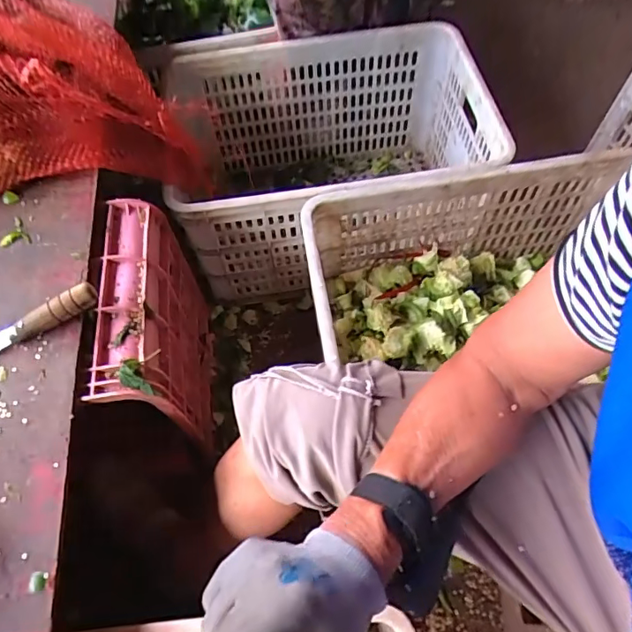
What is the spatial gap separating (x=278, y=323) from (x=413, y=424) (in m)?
0.57

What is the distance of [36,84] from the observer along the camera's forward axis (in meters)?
0.63

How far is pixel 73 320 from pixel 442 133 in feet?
2.58

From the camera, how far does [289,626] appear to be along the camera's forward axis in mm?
258

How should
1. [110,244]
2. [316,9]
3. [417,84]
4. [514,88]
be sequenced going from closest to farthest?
[110,244]
[316,9]
[417,84]
[514,88]

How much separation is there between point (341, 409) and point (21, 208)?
0.49m

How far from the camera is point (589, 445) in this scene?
1.399 feet

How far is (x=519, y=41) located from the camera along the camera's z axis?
108.8 centimetres

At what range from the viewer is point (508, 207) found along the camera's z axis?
793mm

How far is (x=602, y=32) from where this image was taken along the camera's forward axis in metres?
1.22

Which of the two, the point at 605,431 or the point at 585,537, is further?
the point at 585,537

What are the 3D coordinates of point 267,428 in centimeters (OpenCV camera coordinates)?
(-4.3, 10.1, 45.1)

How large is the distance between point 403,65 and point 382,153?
206 millimetres

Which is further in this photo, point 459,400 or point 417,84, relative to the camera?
point 417,84

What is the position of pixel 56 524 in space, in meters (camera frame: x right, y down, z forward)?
(-0.238, 0.191, 0.458)

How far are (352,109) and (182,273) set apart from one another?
0.52 meters

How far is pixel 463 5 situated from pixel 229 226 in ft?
2.07

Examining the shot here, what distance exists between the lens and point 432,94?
0.98 m

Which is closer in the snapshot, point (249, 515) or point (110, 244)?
point (249, 515)

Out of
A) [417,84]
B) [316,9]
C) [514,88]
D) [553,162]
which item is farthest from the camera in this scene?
[514,88]

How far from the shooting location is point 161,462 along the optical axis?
813mm

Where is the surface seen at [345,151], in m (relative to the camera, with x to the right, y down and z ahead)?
(0.066, -0.370, 1.125)

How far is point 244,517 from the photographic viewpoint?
1.793 ft
